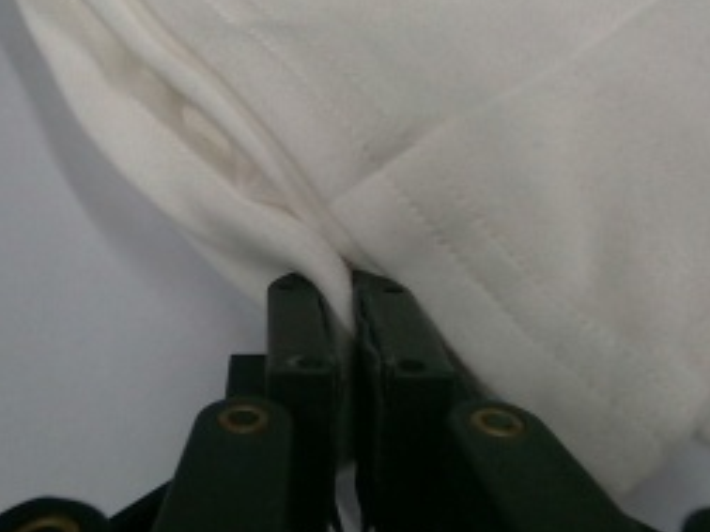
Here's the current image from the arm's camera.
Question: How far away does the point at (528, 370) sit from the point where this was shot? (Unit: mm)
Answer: 75

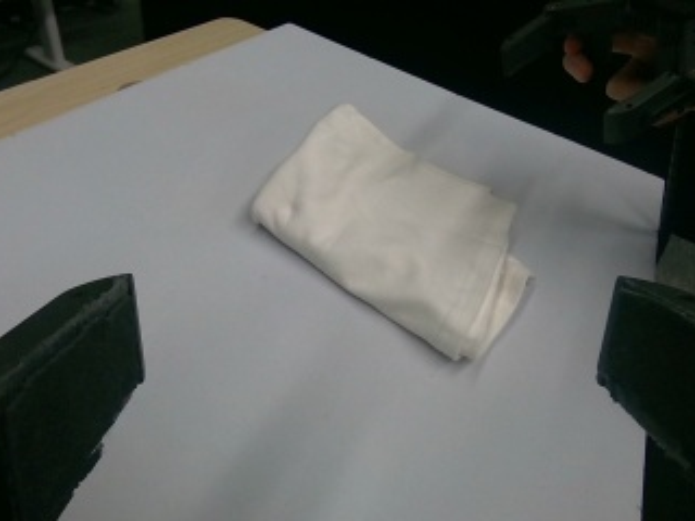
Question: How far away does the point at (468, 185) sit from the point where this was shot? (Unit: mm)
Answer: 387

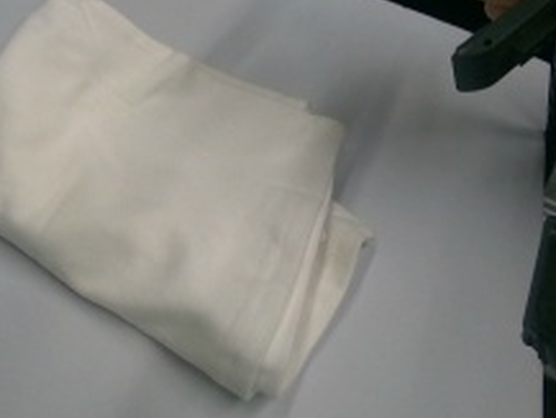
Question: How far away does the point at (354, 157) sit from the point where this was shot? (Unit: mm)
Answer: 341

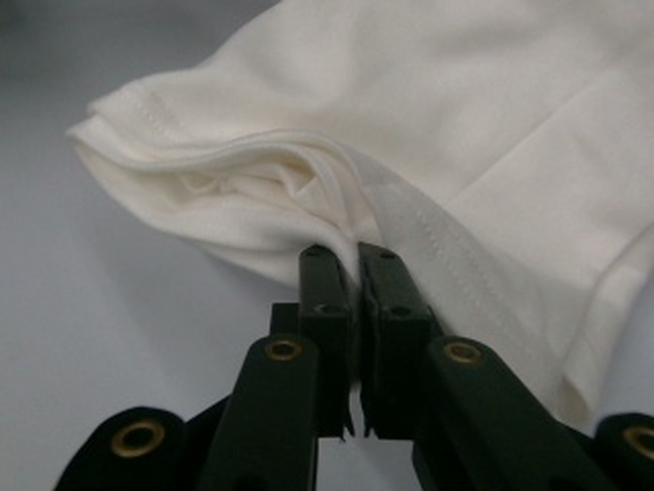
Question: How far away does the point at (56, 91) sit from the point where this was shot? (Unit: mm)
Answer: 215

